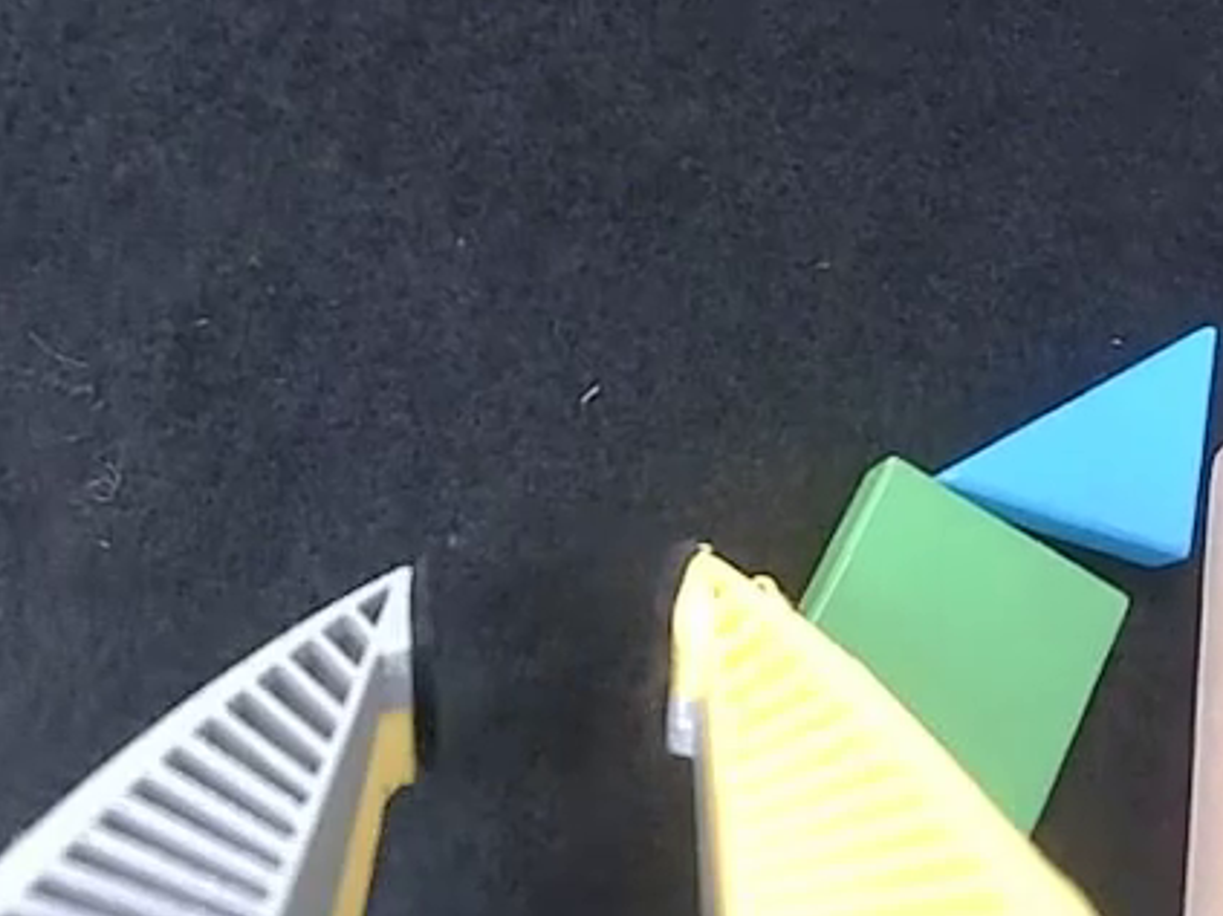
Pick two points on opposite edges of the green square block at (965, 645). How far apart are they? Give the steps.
Physical size ≈ 3.5 cm
Endpoints: (822, 559), (1080, 715)
Size in the image = √((1080 − 822)² + (715 − 559)²) = 301 px
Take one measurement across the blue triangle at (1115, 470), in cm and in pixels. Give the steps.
Physical size ≈ 2.3 cm
Endpoints: (1076, 400), (1165, 561)
Size in the image = √((1165 − 1076)² + (561 − 400)²) = 184 px
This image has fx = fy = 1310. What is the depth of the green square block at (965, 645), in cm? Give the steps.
Distance from the camera = focal length × physical size / size in the image = 1310 × 3.5 / 301 = 15.2 cm
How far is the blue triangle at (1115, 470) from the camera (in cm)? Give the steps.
Distance from the camera = focal length × physical size / size in the image = 1310 × 2.3 / 184 = 16.4 cm
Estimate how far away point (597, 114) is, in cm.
18.7
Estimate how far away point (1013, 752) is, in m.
0.156
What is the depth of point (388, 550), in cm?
16.4
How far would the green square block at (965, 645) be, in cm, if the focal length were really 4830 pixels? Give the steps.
Distance from the camera = focal length × physical size / size in the image = 4830 × 3.5 / 301 = 56.2 cm
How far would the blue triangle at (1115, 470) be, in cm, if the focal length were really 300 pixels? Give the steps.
Distance from the camera = focal length × physical size / size in the image = 300 × 2.3 / 184 = 3.8 cm
